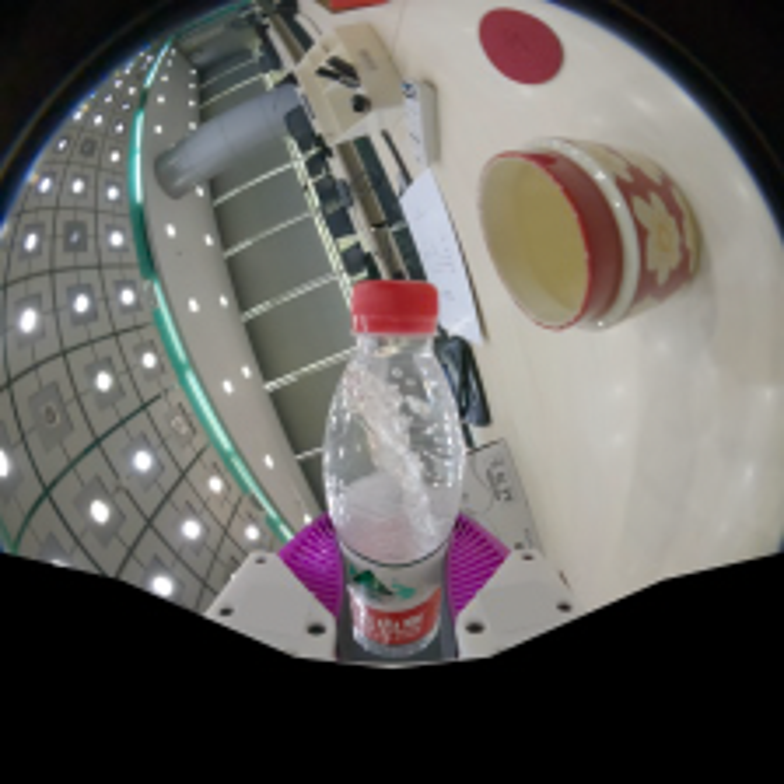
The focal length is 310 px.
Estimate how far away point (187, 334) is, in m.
2.973
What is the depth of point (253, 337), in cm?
488.0
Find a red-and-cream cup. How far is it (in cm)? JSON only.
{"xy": [568, 229], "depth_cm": 7.8}
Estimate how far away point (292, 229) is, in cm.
467.5
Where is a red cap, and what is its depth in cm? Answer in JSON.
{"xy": [397, 313], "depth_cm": 9.5}
